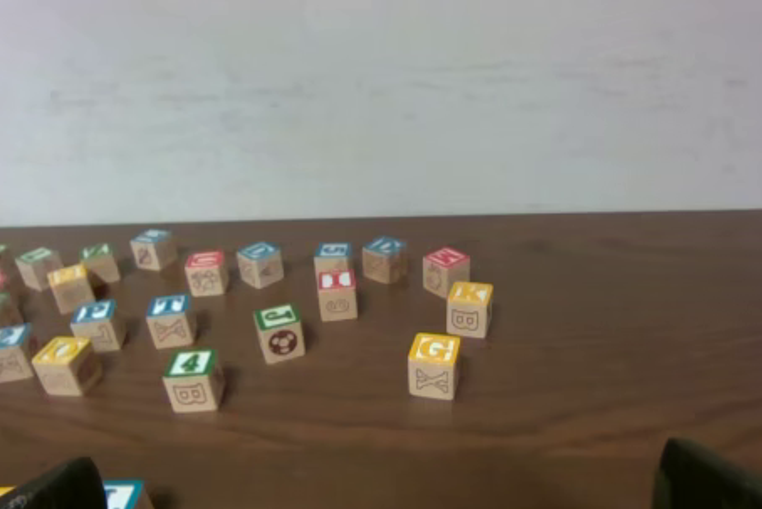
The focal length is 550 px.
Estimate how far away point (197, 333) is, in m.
0.439
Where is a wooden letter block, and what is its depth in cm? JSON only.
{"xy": [433, 351], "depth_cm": 34.9}
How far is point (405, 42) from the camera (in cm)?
53.1
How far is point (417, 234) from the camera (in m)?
0.576
